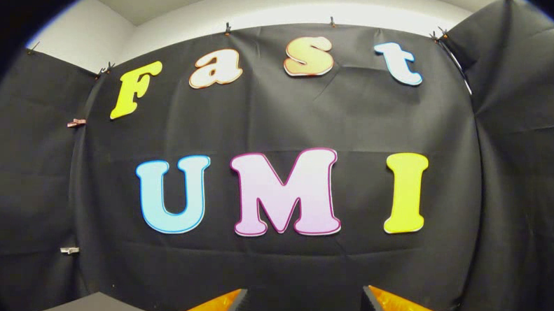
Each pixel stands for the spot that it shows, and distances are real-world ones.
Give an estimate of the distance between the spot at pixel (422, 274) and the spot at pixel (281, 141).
About 686 millimeters.

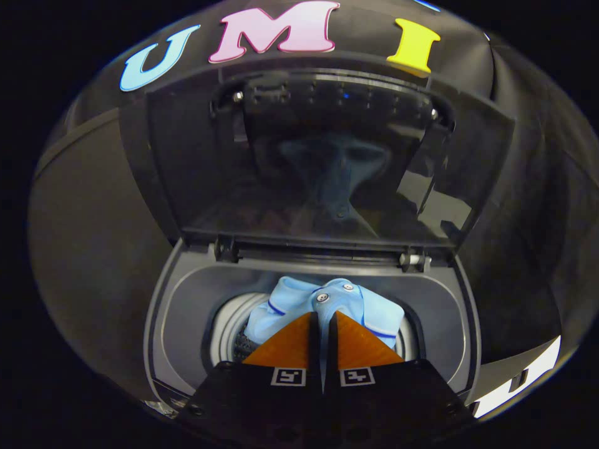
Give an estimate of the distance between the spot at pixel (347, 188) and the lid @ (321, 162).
About 37 millimeters.

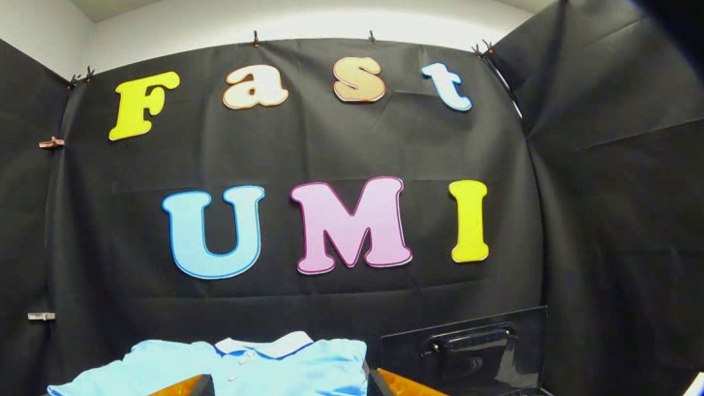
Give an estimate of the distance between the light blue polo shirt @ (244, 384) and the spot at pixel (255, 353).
About 91 millimeters.

